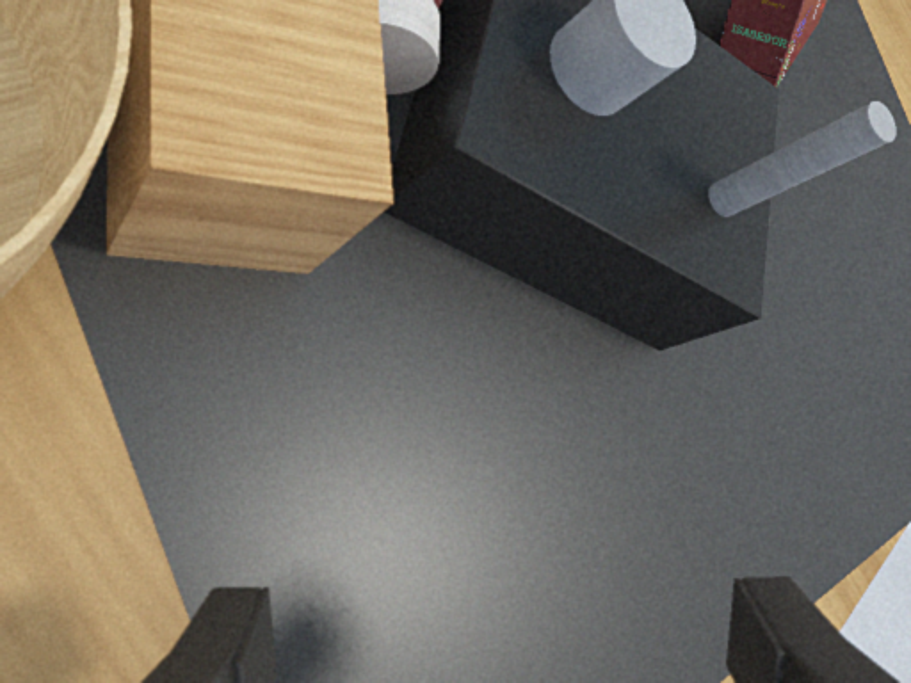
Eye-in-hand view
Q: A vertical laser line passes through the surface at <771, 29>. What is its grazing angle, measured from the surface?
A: 0 degrees
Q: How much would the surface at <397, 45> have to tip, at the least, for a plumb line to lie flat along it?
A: 0 degrees
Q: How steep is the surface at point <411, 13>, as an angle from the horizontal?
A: 6 degrees
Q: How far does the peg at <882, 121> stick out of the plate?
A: 5.0 cm
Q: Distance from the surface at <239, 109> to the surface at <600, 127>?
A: 10.3 cm
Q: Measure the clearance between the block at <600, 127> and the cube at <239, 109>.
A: 2.2 cm
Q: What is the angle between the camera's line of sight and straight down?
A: 34 degrees
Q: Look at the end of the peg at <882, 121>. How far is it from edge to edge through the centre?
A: 1.1 cm
